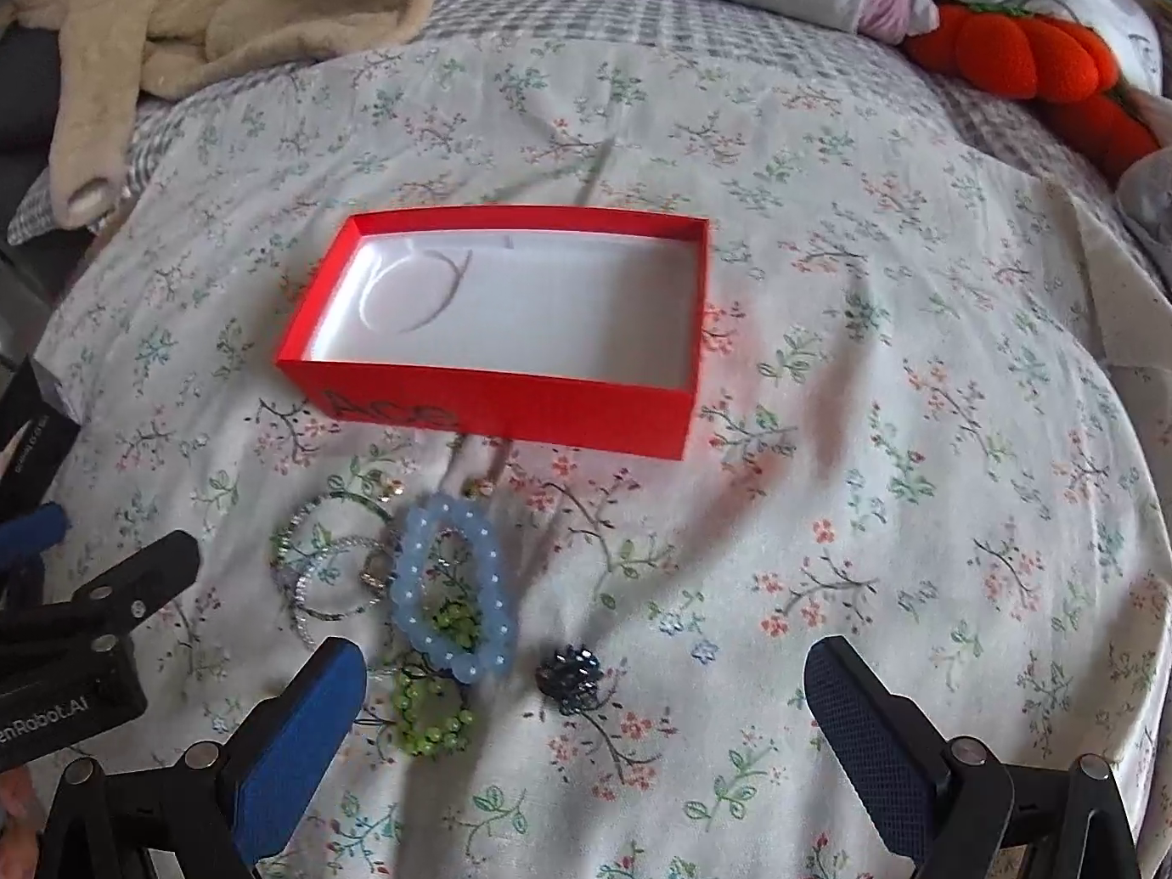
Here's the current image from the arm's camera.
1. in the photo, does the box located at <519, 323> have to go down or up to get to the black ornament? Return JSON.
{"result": "down"}
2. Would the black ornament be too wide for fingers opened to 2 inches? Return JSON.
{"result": false}
